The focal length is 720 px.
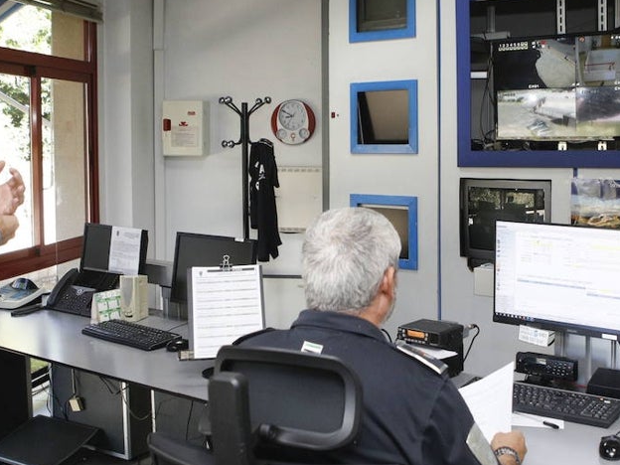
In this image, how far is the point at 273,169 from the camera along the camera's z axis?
541cm

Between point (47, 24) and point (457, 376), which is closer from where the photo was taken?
point (457, 376)

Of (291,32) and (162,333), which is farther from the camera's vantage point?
(291,32)

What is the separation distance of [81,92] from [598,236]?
442 cm

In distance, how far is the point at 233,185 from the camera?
5.81 m

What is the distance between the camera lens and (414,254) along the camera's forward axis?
424cm

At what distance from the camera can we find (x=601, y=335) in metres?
2.14

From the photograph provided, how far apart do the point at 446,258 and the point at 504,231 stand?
185 centimetres

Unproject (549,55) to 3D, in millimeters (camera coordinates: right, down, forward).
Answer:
(1288, -951, 3725)

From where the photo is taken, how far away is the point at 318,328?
4.57 ft

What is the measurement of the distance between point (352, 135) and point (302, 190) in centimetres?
122

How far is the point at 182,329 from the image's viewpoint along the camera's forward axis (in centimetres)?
320

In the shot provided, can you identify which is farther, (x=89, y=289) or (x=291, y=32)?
(x=291, y=32)

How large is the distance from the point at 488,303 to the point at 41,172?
125 inches

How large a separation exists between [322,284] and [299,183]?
13.6 ft

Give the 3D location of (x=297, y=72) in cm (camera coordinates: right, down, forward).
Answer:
(-10, -127, 555)

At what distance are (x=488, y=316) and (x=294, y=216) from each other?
2.02 m

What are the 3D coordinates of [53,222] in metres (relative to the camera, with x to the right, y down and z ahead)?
(-1.84, -0.09, 5.24)

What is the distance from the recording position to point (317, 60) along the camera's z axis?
548cm

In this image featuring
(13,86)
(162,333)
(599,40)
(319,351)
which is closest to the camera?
(319,351)

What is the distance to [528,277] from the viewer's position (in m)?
2.26

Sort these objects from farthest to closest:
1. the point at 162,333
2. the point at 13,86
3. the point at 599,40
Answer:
the point at 13,86, the point at 599,40, the point at 162,333

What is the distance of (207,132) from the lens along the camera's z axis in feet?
19.1
